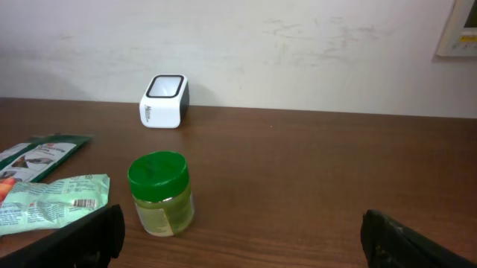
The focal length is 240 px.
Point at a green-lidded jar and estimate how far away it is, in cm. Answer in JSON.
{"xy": [158, 172], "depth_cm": 26.4}
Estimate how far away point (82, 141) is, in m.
0.479
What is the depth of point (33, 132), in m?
0.536
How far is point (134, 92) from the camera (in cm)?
67.2
